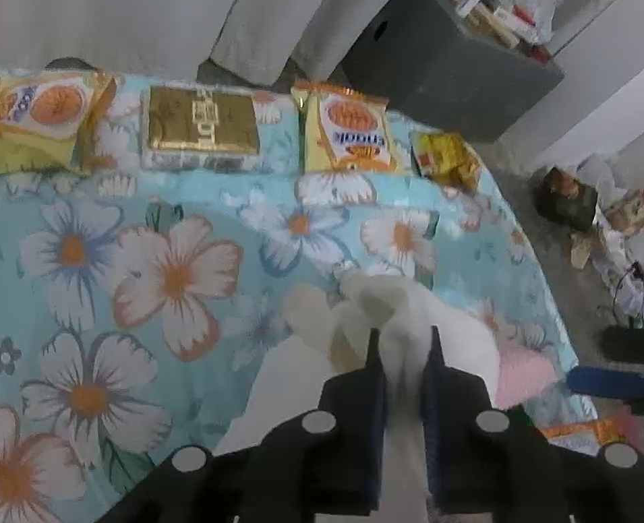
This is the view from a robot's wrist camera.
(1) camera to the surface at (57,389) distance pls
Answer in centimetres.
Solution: 15.4 cm.
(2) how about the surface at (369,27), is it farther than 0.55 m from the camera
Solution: Yes.
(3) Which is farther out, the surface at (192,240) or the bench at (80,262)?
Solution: The surface at (192,240).
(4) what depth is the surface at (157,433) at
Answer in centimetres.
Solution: 16.8 cm.
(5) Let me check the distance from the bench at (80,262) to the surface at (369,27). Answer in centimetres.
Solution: 110.4 cm.
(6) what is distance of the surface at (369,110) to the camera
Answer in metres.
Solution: 0.327 m.
